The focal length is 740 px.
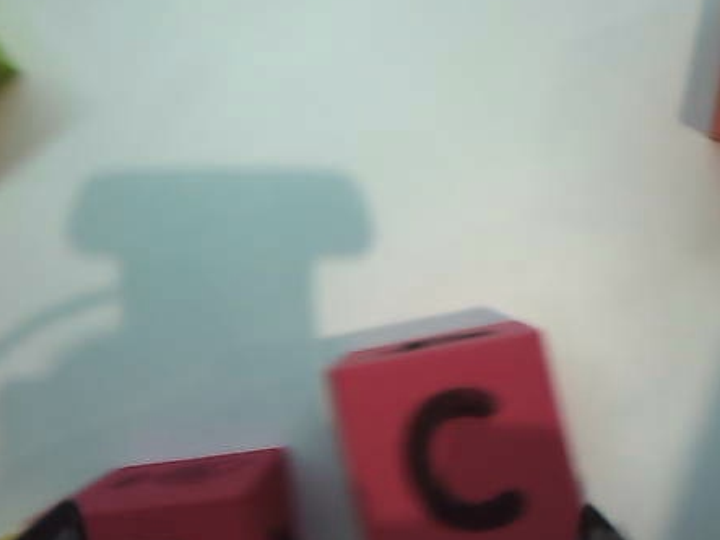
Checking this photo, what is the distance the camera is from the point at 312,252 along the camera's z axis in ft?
0.721

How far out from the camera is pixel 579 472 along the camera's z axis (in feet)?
0.698

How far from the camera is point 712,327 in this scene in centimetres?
20.8

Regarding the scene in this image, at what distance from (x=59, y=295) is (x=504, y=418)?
140mm

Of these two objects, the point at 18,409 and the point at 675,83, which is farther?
the point at 18,409

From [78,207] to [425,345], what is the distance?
115 millimetres

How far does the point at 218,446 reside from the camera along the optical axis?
8.82 inches

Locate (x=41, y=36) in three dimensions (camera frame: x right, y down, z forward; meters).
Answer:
(-0.096, -0.071, 0.227)

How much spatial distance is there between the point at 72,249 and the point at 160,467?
0.229 ft

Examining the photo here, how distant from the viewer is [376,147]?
21.7 cm

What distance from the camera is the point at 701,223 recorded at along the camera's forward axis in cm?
20.8

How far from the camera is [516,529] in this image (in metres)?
0.166

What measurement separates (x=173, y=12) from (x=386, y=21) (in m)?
0.064

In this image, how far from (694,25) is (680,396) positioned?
0.351 ft

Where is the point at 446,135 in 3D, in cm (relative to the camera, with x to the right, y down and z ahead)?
(2.5, -4.0, 21.5)

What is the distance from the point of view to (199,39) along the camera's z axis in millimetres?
222

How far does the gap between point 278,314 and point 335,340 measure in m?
0.019

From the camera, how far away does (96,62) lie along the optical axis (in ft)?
0.740

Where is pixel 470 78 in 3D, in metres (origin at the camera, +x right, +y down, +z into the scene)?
(0.033, -0.056, 0.214)
